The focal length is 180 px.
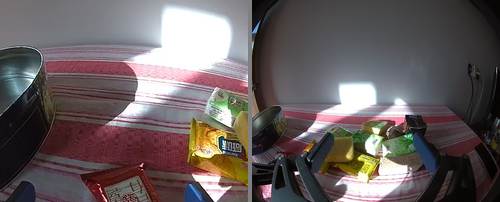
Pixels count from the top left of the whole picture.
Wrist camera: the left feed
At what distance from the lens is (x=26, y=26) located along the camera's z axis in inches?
16.45

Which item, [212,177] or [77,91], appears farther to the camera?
[77,91]

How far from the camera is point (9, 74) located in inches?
11.01

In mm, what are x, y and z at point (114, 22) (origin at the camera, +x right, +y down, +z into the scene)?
(-20, -190, 405)

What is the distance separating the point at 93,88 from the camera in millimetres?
270

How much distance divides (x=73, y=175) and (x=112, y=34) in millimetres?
359

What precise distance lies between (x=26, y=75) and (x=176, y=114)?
24.5 centimetres

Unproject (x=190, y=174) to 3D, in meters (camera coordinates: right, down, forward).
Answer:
(0.066, 0.068, 0.155)

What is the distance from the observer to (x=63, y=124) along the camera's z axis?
20.7 cm

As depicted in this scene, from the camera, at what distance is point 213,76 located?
0.32 metres

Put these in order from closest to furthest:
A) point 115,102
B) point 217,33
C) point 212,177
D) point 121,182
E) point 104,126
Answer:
point 121,182, point 212,177, point 104,126, point 115,102, point 217,33

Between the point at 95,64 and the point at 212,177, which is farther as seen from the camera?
the point at 95,64

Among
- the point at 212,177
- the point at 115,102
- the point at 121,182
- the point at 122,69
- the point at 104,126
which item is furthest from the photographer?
the point at 122,69

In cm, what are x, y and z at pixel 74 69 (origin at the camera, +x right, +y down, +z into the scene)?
(-9.1, -6.1, 32.7)

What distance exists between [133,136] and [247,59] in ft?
1.39

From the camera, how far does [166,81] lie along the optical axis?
0.955 ft

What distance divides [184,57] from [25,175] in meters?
0.37

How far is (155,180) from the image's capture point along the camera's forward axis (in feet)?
0.49

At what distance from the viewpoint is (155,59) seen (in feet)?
1.19

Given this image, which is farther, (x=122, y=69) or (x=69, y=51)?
(x=69, y=51)

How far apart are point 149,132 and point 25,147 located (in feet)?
0.43

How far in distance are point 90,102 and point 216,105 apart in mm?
165

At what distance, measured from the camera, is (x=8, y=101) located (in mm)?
250
